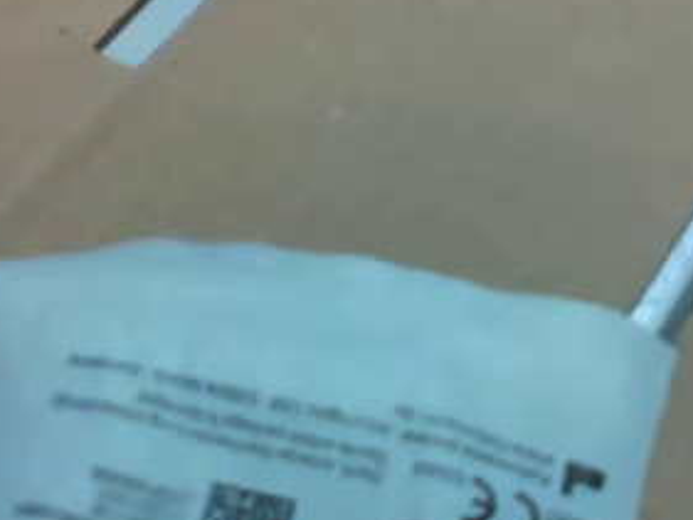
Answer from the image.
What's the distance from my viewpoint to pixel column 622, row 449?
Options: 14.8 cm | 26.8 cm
14.8 cm
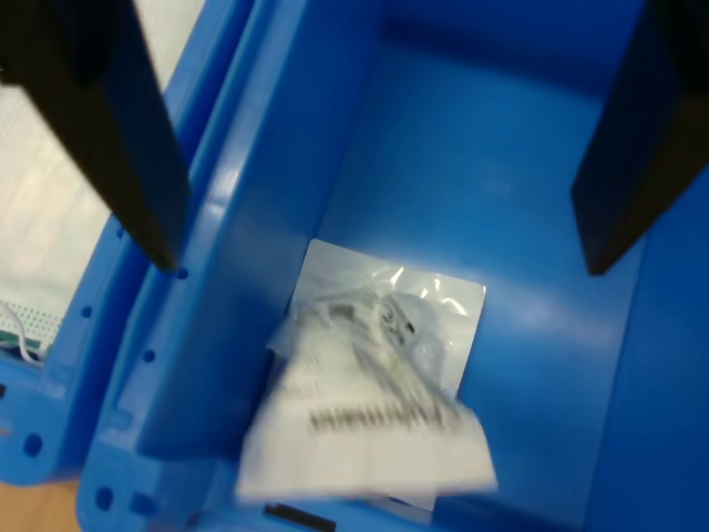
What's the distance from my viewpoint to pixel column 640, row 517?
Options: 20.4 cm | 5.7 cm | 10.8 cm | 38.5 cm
20.4 cm
